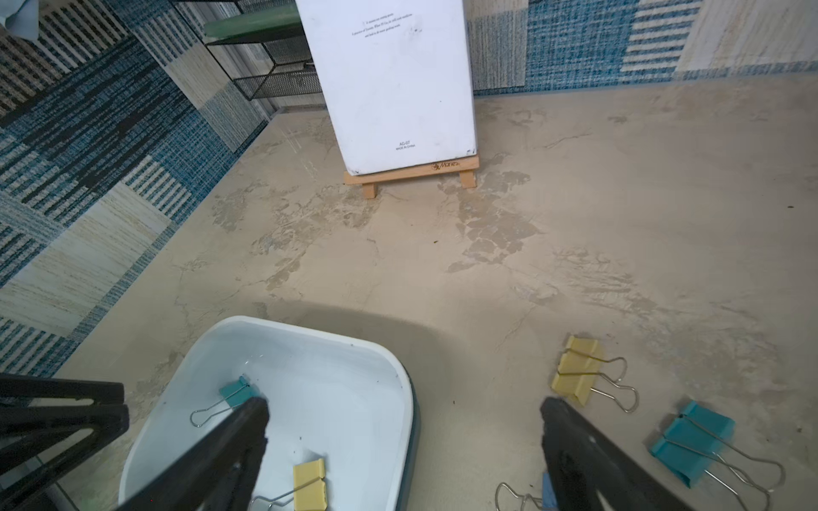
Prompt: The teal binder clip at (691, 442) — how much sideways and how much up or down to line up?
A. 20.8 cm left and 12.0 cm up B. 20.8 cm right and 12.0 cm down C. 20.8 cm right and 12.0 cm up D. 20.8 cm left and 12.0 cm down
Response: B. 20.8 cm right and 12.0 cm down

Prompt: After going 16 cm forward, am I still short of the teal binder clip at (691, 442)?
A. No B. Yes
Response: A. No

